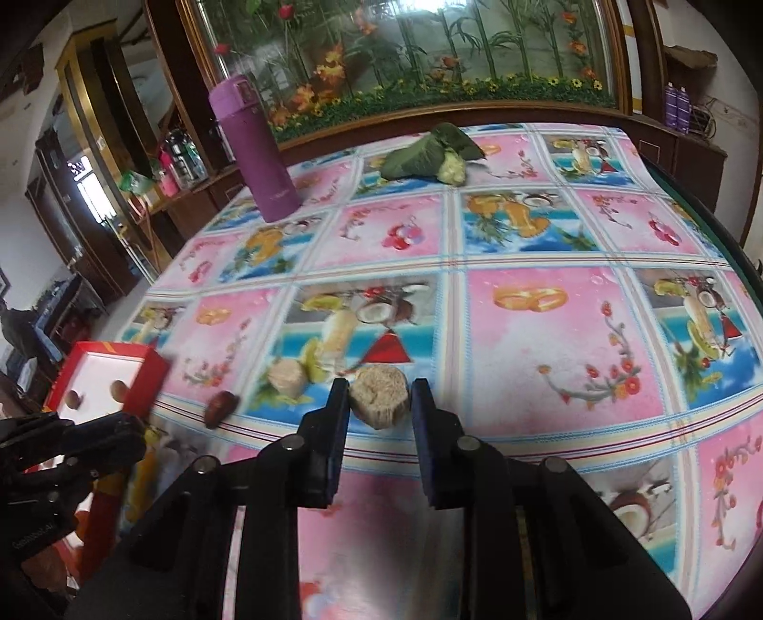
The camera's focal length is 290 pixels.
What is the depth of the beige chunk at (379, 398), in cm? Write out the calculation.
Physical span ≈ 2.9 cm
Opposite edges: (379, 363), (379, 429)
Span in pixels = 429 − 363 = 66 px
Depth = focal length × physical span ÷ span in pixels = 290 × 2.9 ÷ 66 = 12.7 cm
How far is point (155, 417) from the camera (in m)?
0.195
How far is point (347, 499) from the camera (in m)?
0.126
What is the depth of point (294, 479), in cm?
6.8
